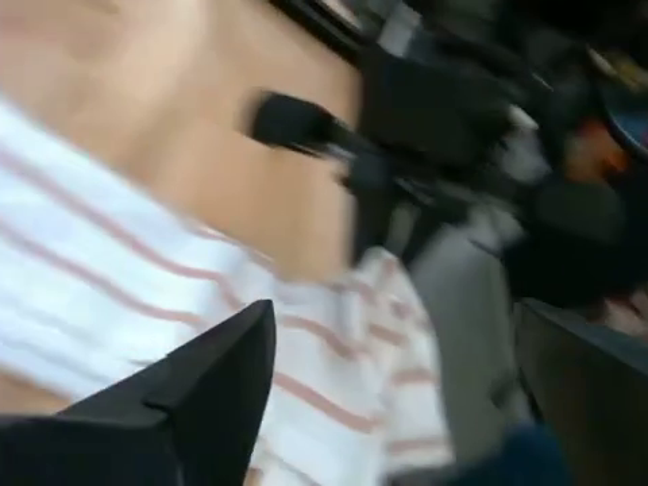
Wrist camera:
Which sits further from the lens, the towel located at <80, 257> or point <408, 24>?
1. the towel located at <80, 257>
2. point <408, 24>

1

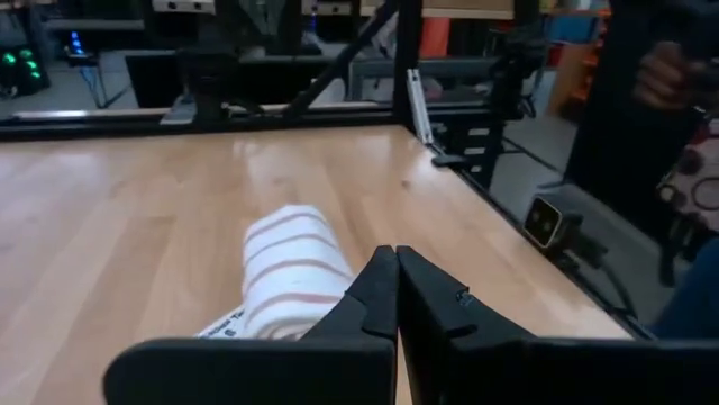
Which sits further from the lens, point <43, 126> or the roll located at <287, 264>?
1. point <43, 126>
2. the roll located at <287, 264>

1

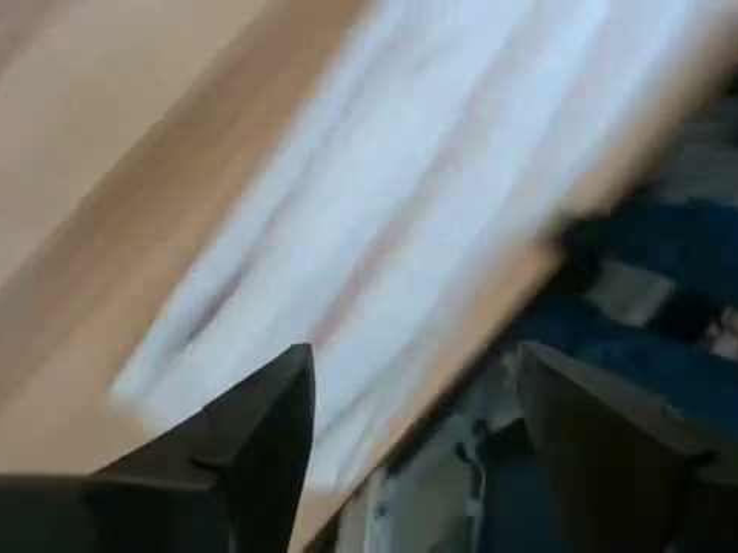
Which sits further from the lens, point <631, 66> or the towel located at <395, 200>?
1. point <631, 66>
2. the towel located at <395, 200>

1

